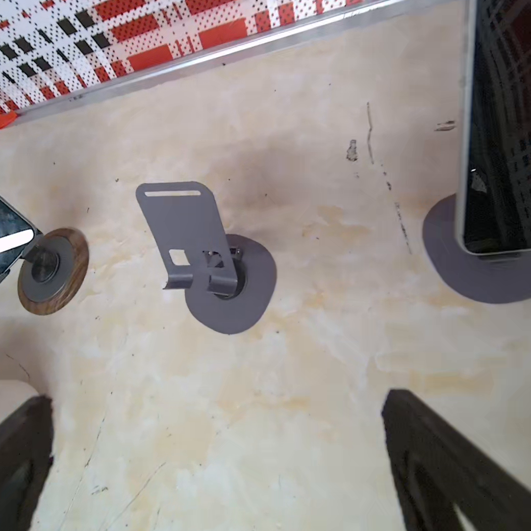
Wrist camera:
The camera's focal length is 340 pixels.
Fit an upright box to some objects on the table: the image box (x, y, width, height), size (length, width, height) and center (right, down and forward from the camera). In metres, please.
gray metal phone stand: [136, 182, 140, 152]; [0.082, 0.072, 0.115]; [-0.044, -0.003, 0.256] m

